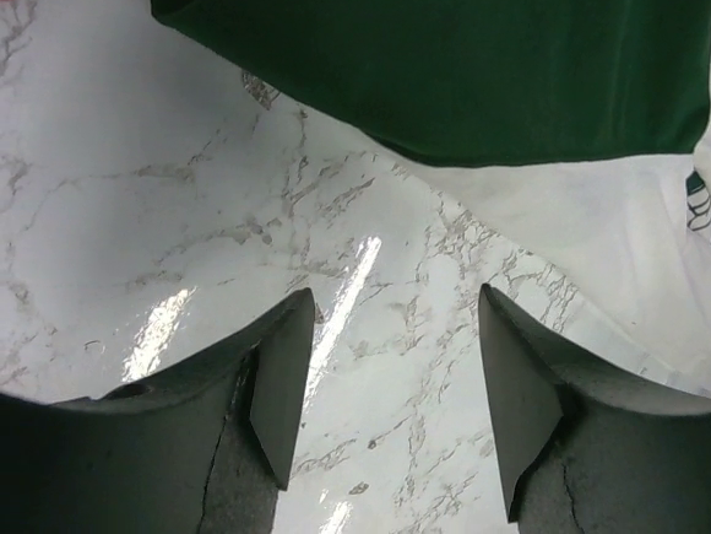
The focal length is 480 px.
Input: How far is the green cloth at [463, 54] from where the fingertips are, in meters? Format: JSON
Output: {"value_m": 0.103}
